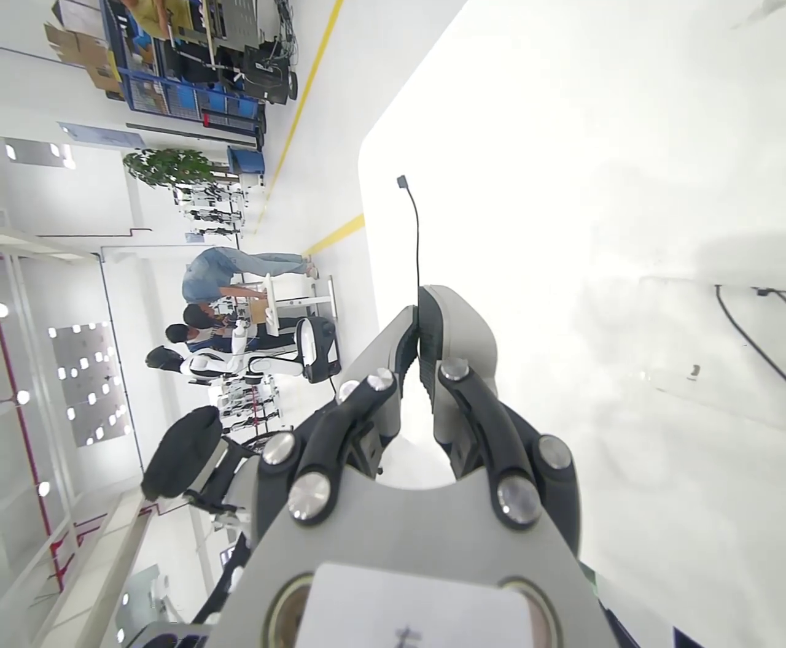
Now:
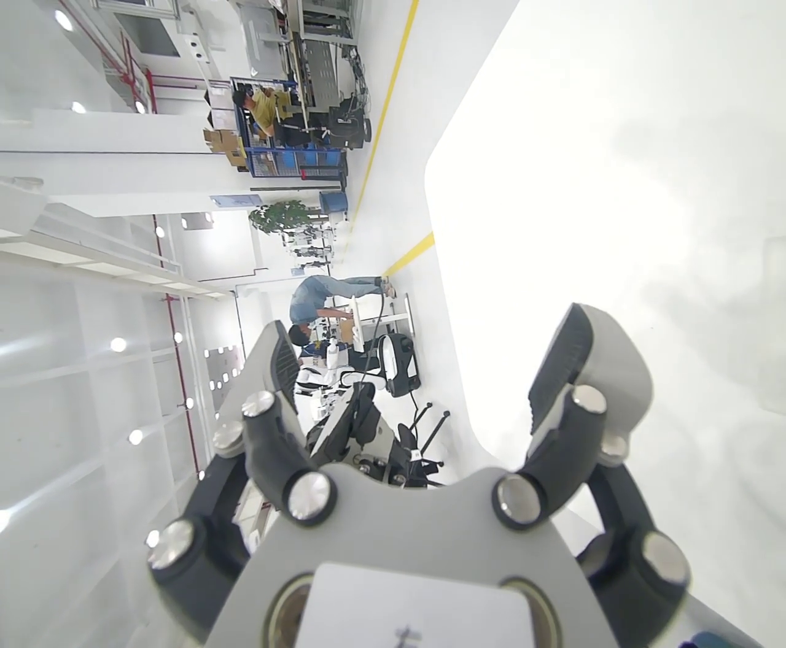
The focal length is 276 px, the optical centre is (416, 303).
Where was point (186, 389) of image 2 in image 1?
[16, 378]
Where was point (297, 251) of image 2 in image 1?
[195, 213]
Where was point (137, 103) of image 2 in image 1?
out of view
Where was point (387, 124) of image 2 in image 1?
[317, 85]
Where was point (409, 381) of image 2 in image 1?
[328, 367]
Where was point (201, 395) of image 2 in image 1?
[43, 386]
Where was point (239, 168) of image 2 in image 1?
[109, 93]
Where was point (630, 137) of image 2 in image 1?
[549, 168]
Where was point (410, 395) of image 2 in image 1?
[329, 381]
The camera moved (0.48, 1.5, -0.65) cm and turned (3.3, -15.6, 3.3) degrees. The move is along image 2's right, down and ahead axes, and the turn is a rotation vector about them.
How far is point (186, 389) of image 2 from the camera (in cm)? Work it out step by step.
In image 1: (16, 378)
Lens distortion: too large to triangulate
Depth by eye ~ 567.8 cm
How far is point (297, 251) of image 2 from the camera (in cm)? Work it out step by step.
In image 1: (195, 213)
Lens distortion: small
With the camera's turn undone = (195, 213) rotated by (-3.3, 15.6, -3.3) degrees = (297, 251)
Disparity in x = 297 - 297 = 0 px, too small to triangulate
Depth by eye ~ 595.4 cm
